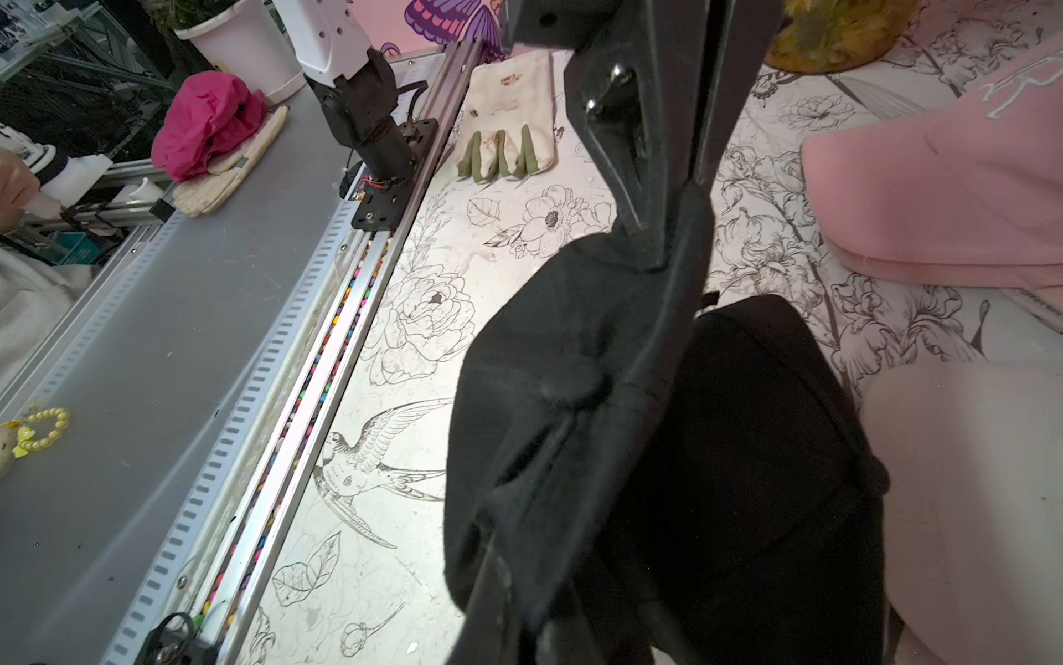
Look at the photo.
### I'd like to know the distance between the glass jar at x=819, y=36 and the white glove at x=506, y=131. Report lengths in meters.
0.353

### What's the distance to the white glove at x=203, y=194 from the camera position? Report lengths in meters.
0.633

